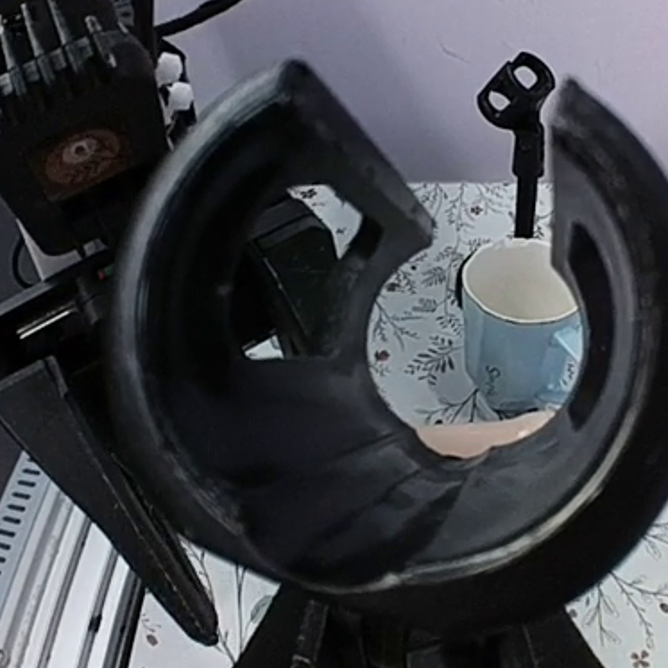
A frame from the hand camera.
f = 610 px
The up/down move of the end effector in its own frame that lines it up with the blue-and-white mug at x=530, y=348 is 0.124 m down.
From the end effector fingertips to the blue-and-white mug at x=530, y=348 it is 0.291 m.
